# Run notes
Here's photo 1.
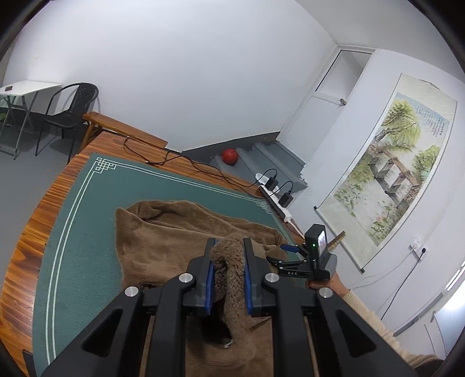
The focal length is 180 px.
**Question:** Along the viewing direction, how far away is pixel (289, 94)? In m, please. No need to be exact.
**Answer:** approximately 2.0 metres

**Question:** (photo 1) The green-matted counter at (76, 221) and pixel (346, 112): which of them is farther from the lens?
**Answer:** pixel (346, 112)

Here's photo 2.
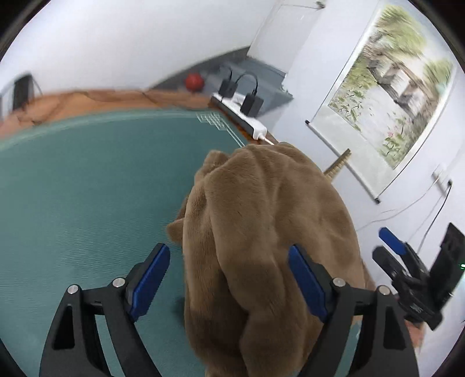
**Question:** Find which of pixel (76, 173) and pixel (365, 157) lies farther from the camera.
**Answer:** pixel (365, 157)

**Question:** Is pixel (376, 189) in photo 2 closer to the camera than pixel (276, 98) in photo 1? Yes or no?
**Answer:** yes

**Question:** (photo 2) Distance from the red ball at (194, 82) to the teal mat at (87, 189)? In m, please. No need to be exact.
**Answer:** approximately 1.9 metres

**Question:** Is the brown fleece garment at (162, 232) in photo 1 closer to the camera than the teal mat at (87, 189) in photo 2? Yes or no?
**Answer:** no

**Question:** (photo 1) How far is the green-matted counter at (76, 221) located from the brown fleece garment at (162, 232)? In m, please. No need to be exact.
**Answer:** approximately 0.2 metres

